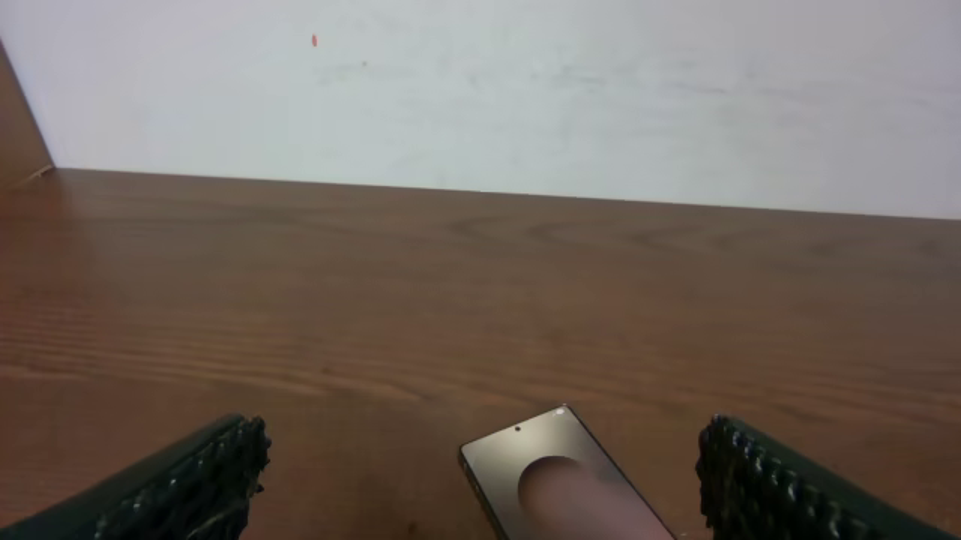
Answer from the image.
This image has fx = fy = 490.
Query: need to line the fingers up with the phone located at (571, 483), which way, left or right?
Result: right
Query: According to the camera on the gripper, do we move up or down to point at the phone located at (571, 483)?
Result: down
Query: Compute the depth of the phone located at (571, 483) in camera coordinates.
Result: 26.1 centimeters
